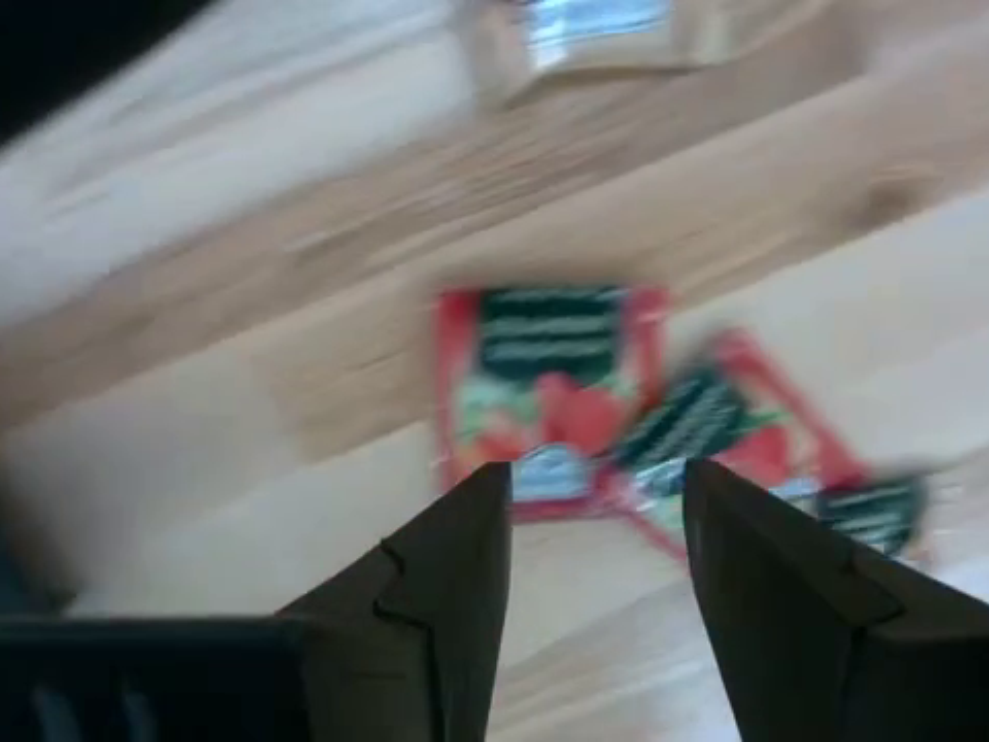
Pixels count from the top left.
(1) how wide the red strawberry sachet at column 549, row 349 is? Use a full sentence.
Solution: The red strawberry sachet at column 549, row 349 is roughly 6.3 cm across.
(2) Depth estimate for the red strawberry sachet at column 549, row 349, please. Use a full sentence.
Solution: The depth of the red strawberry sachet at column 549, row 349 is 19.5 cm.
